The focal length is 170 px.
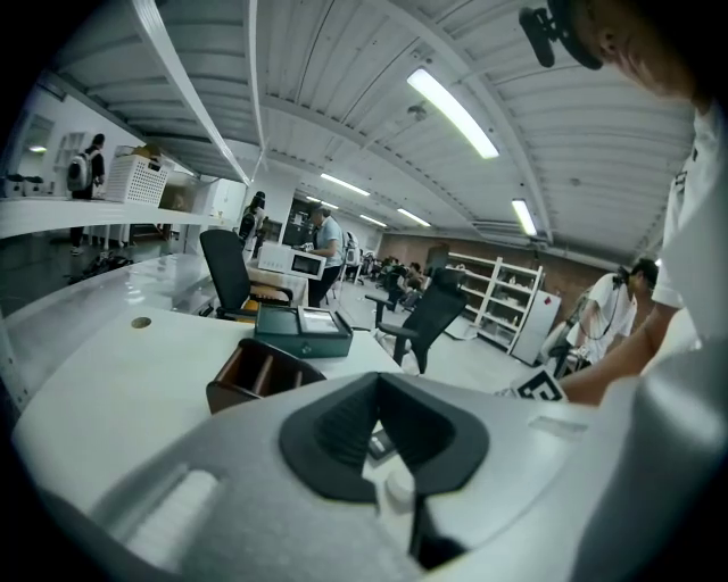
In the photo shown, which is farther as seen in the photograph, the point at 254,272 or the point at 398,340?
the point at 254,272

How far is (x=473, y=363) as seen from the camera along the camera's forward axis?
2.322 m

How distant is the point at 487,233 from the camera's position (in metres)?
3.672

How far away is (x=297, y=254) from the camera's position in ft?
5.127

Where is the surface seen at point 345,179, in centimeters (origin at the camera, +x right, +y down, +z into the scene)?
(-71.2, -282.8, 403.1)

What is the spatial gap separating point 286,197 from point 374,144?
3265 mm

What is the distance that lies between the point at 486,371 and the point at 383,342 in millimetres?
2167

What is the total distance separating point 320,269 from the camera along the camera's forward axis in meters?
1.675

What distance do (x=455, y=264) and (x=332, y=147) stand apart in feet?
13.759

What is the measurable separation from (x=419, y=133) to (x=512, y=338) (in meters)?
4.154

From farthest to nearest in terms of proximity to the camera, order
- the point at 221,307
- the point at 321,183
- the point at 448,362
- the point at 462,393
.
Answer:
the point at 321,183, the point at 448,362, the point at 221,307, the point at 462,393

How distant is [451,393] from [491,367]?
315.0 centimetres

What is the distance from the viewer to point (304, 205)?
4.824 metres

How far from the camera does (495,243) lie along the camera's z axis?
3872mm

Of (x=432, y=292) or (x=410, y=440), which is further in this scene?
(x=432, y=292)

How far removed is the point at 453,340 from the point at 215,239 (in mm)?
3572

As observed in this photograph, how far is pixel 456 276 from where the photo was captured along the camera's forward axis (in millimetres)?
1052

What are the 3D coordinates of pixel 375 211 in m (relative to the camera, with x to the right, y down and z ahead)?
(0.103, -2.238, 4.870)

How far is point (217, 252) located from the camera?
66.1 centimetres

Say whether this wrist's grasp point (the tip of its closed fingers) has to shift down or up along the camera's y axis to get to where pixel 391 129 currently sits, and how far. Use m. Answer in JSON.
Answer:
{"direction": "up", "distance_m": 2.064}

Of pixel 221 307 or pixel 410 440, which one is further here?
pixel 221 307

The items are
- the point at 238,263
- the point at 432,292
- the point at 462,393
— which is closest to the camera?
the point at 462,393

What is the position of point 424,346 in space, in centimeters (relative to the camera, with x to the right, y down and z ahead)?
(33.7, 38.3, 104.8)

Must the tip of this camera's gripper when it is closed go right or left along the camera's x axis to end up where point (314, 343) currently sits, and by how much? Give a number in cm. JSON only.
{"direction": "left", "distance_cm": 14.8}

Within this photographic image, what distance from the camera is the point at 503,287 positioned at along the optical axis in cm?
348.7

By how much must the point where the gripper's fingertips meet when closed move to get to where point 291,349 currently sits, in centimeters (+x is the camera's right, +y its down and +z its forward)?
(-19.6, 9.3, 25.6)

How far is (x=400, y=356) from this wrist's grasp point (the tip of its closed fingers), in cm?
86.8
